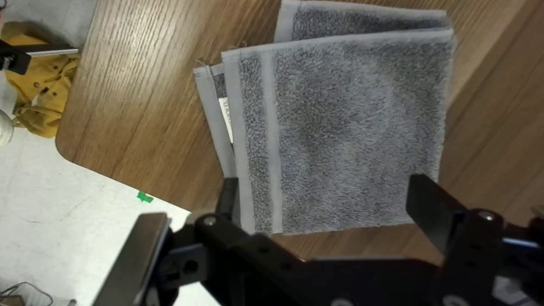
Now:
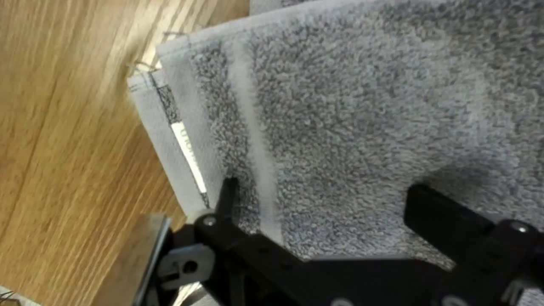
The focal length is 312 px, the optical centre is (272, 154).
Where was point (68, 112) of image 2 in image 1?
[191, 41]
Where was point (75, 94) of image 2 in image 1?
[197, 28]
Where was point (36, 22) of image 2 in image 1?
out of view
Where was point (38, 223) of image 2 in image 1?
[157, 132]
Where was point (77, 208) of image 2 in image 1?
[189, 117]
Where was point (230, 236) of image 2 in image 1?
on the gripper
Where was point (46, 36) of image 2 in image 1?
out of view
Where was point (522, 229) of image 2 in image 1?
on the gripper
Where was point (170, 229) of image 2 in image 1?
on the gripper
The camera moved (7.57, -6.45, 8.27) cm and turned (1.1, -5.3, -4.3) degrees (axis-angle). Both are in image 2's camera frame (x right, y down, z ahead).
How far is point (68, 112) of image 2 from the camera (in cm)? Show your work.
Match in image 1: (191, 41)
Lens distortion: small
Corrected for the turn = (191, 41) rotated by (-1.1, 5.3, 4.3) degrees = (230, 45)
Parallax in x = 230 − 68 = 162 px
Pixels from centre = 230 − 272 = -42 px
Depth = (focal length × move right − pixels from centre × move ahead) ÷ parallax = (312 × 7.57 − (-42) × 8.27) ÷ 162 = (2361.84 − (-347.34)) ÷ 162 = 2709.18 ÷ 162 = 16.7 cm
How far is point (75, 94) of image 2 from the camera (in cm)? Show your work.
Match in image 1: (197, 28)
Lens distortion: small
Corrected for the turn = (197, 28) rotated by (-1.1, 5.3, 4.3) degrees = (237, 33)
Parallax in x = 237 − 75 = 162 px
Pixels from centre = 237 − 272 = -35 px
Depth = (focal length × move right − pixels from centre × move ahead) ÷ parallax = (312 × 7.57 − (-35) × 8.27) ÷ 162 = (2361.84 − (-289.45)) ÷ 162 = 2651.29 ÷ 162 = 16.4 cm
